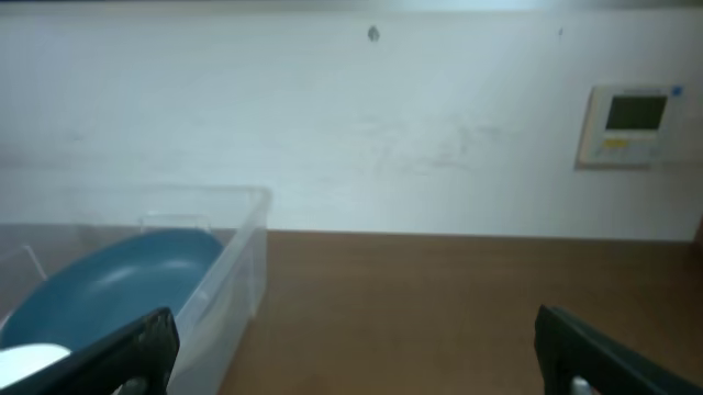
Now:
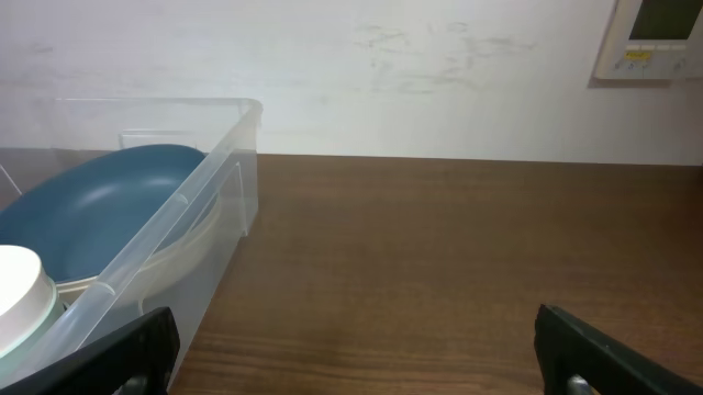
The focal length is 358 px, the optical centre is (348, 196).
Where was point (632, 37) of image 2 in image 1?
[608, 127]
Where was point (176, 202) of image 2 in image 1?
[197, 299]
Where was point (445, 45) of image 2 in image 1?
[439, 133]
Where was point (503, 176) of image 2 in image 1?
[501, 252]
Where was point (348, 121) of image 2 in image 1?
[352, 200]
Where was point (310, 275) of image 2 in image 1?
[315, 359]
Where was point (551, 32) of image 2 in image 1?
[535, 122]
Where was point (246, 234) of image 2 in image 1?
[254, 315]
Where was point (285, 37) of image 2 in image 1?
[294, 127]
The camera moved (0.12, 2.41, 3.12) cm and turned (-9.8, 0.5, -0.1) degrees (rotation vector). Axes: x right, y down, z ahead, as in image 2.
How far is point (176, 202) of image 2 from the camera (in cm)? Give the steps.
Same point in image 1: (197, 299)
Lens distortion: small
With the camera's turn undone = (197, 299) rotated by (9.8, -0.5, 0.1) degrees = (198, 235)
Shift in y = 235 − 202 = 33 px
Pixels from centre = 235 − 196 = 39 px
Depth = (focal length × move down − pixels from centre × move ahead) ÷ shift = (358 × 2.41 − 39 × 3.12) ÷ 33 = (862.78 − 121.68) ÷ 33 = 741.1 ÷ 33 = 22.5 cm
